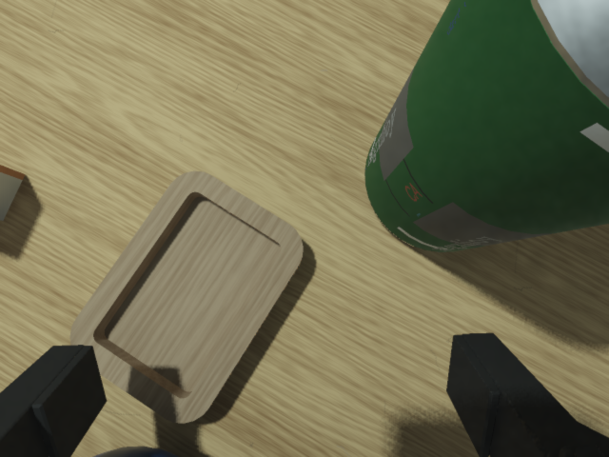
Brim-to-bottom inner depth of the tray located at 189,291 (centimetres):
0.8
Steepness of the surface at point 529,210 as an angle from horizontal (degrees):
90
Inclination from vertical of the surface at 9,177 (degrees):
0
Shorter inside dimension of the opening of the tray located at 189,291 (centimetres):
4.3
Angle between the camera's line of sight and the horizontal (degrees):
82
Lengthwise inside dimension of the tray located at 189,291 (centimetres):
6.8
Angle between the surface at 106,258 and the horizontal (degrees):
0
